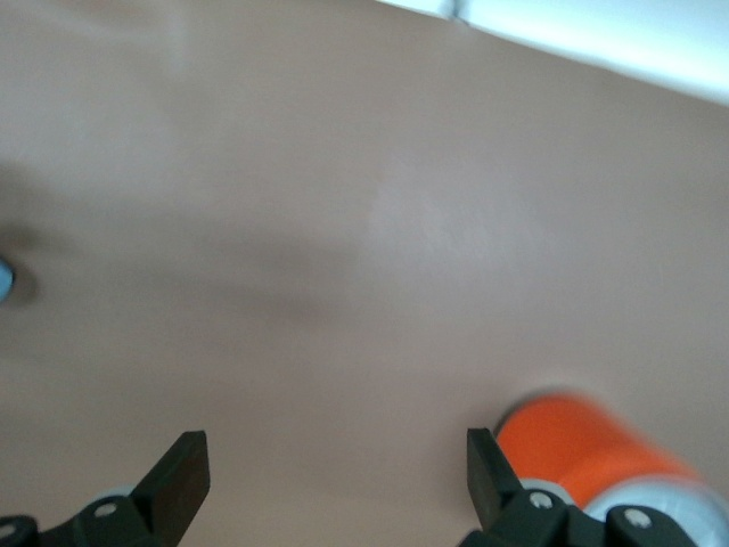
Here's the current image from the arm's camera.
more remote of the spot at (599, 430) and the spot at (242, 362) = The spot at (242, 362).
depth of the spot at (374, 223) = 0.573 m.
the spot at (47, 334) z distance from camera = 0.597 m.
viewer distance to the spot at (635, 377) = 0.588 m.
the spot at (687, 317) camera depth = 0.578 m.
the spot at (360, 390) depth = 0.598 m.
distance between the spot at (242, 362) and the spot at (360, 390) = 0.165 m.
